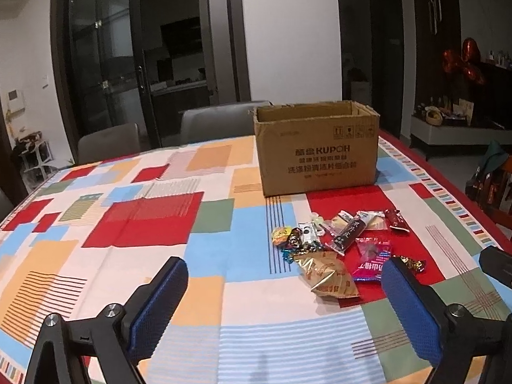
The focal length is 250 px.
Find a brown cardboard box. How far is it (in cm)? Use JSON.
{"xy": [310, 146], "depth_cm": 44.1}
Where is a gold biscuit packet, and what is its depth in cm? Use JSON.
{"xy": [324, 271], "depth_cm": 27.5}
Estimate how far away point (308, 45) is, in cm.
135.2
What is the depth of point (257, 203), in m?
0.476
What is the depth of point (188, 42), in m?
3.091
